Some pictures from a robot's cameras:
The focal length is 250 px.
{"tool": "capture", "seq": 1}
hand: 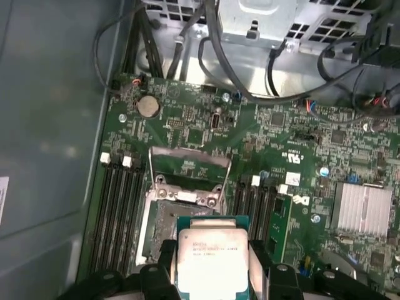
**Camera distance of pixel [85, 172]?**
8.8 inches

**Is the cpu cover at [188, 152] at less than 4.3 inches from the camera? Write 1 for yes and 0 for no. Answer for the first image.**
0

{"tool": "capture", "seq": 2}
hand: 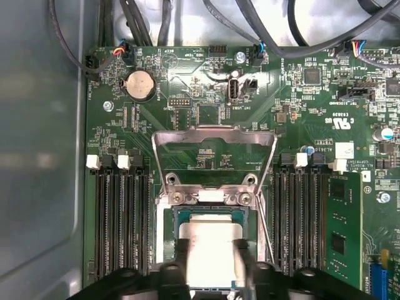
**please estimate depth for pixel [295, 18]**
7.5 inches

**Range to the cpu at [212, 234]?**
6.3 inches

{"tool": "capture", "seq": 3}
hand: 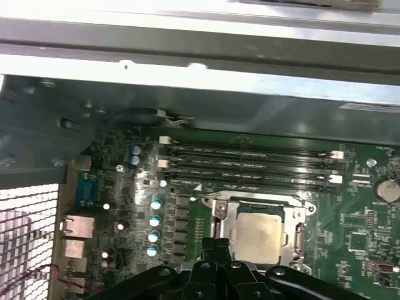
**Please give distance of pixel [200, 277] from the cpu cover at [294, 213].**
5.6 inches

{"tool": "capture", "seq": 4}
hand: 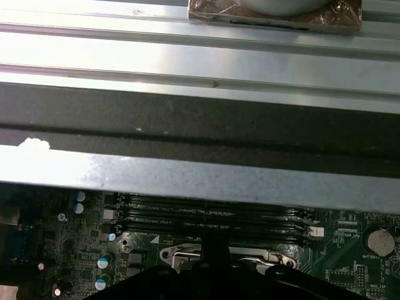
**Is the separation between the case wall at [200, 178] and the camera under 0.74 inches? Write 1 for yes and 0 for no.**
0

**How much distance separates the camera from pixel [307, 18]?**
8.9 inches

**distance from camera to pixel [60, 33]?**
9.1 inches

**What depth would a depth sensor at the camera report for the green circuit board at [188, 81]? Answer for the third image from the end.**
7.0 inches

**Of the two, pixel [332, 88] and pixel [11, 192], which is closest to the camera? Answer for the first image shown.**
pixel [11, 192]

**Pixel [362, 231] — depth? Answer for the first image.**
8.5 inches

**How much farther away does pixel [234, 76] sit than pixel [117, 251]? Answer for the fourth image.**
1.8 inches

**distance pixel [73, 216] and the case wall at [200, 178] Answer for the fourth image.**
7.1 inches

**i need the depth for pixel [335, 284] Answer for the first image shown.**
3.9 inches

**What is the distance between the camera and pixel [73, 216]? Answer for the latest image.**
7.5 inches

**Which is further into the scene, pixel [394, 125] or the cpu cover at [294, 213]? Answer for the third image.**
the cpu cover at [294, 213]

